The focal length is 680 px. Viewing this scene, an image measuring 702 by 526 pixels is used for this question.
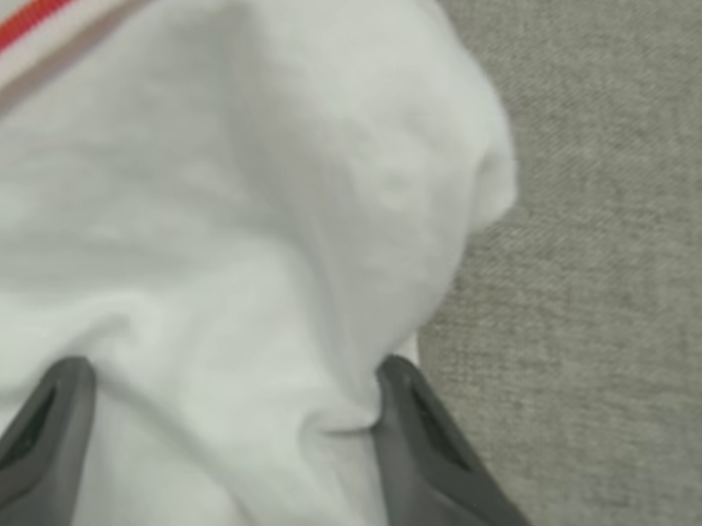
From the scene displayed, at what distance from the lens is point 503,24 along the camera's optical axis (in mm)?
132

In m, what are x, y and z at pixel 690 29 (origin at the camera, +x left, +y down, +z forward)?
(-0.063, -0.044, 0.142)

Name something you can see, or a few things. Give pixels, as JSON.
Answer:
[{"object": "white sleeve", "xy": [24, 233]}]

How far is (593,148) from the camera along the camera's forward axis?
12.4 centimetres

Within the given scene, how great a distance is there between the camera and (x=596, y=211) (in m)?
0.118

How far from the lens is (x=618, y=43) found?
0.136m

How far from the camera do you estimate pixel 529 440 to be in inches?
3.87

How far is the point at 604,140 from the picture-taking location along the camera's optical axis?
125mm

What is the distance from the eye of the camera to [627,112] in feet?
0.422

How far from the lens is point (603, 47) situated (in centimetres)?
13.5
